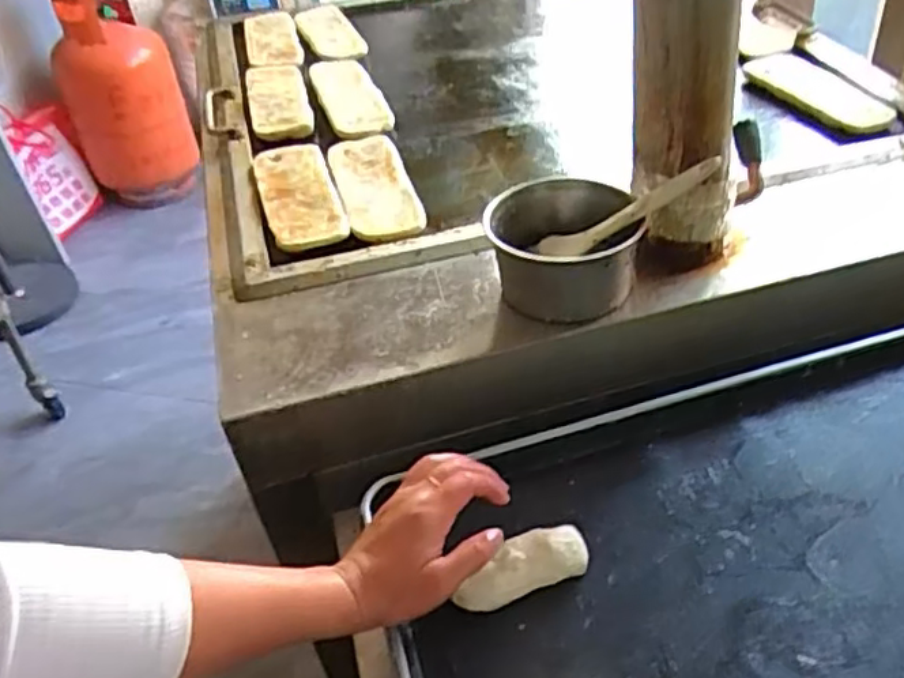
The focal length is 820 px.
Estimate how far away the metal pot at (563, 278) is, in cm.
72.7
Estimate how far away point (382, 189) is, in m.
0.852
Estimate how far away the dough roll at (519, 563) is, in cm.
56.3
